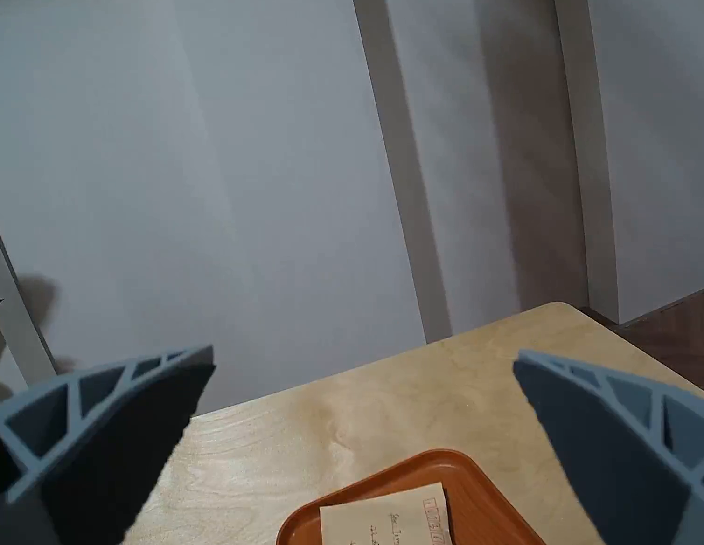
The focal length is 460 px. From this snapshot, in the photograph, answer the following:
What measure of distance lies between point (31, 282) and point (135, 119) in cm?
66.7

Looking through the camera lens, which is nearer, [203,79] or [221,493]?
[221,493]

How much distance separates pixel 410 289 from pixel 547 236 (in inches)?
26.87

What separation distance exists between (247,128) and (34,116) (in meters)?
0.709

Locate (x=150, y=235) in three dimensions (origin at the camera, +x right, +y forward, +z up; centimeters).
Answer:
(-67.4, 149.6, 11.7)

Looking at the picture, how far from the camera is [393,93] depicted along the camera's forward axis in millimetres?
1526

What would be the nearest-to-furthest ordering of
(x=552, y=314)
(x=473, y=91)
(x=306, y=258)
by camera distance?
(x=552, y=314) < (x=306, y=258) < (x=473, y=91)

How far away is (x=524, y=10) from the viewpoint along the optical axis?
1528mm

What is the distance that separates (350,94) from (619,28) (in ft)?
3.318

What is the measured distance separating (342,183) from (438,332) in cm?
76.7

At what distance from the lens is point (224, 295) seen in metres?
1.602

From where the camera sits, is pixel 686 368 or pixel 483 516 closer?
pixel 483 516

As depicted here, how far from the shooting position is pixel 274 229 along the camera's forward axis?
1.413 meters

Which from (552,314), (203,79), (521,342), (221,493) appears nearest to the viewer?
(221,493)

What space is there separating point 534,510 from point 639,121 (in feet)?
5.513

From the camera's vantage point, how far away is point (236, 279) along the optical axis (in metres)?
1.592

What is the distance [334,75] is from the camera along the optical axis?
1295 mm

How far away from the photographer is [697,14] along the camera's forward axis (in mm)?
1460

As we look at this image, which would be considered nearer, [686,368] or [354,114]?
[354,114]

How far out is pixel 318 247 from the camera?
4.779ft

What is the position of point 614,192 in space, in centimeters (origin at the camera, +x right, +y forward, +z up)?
(97.6, 158.8, 28.6)

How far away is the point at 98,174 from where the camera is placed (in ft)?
4.616

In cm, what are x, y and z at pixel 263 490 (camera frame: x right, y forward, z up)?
(-8.1, 41.8, -20.0)
